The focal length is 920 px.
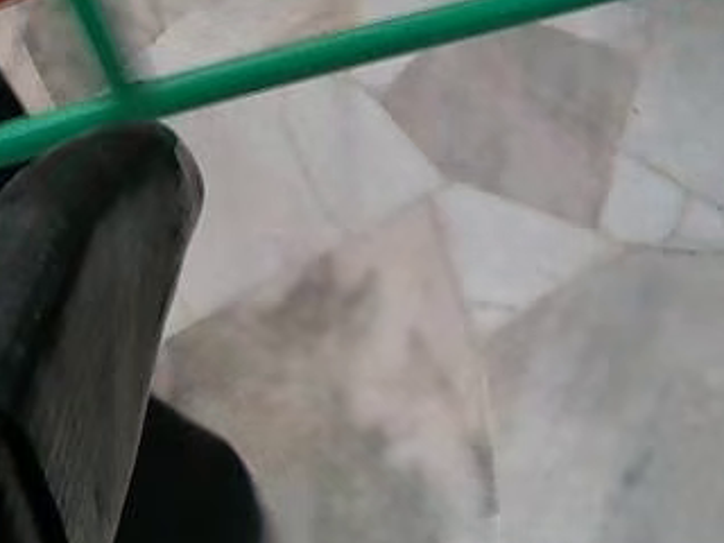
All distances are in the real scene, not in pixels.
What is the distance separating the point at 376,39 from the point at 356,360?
74.6 cm

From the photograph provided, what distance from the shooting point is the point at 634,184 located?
0.934 meters

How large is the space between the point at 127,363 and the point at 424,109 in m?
0.964

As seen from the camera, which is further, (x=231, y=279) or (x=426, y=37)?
(x=231, y=279)

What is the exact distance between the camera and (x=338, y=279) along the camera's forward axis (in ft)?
2.994

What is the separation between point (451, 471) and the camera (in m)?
0.798

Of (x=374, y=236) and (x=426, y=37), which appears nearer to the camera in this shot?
(x=426, y=37)

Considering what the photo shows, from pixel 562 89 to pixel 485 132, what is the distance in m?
0.105

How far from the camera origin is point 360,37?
0.126 meters

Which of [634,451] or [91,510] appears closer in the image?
[91,510]

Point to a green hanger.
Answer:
[501,23]

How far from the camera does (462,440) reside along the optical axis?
0.812 metres

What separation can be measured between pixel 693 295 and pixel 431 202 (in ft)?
0.876

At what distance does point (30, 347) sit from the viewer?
0.064m

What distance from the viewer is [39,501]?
6.7 cm

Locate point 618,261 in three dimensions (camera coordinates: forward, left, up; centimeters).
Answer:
(88.9, -24.5, 1.2)

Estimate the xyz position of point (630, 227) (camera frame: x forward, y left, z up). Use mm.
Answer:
(908, -262, 45)

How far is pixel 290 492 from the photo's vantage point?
31.61 inches
